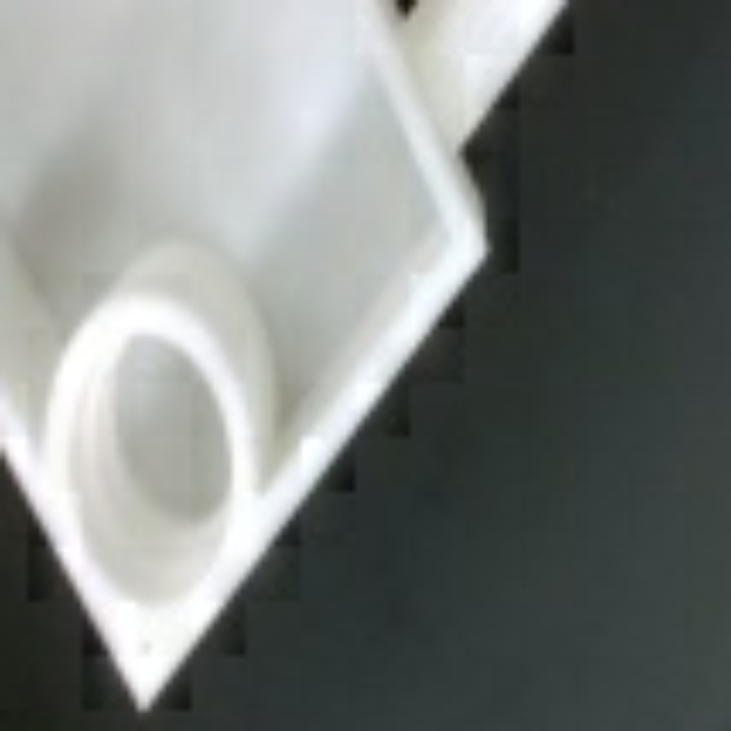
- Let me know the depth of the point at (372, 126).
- The distance from the camera to the point at (372, 126) is 191 mm.
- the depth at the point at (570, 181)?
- The camera depth at the point at (570, 181) is 192 mm.
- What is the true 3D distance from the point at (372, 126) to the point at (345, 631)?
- From the point at (372, 126) to the point at (345, 631) it is 54 mm.
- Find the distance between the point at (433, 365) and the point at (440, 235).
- A straight line from the point at (433, 365) to the point at (440, 235) would be 26 mm long.
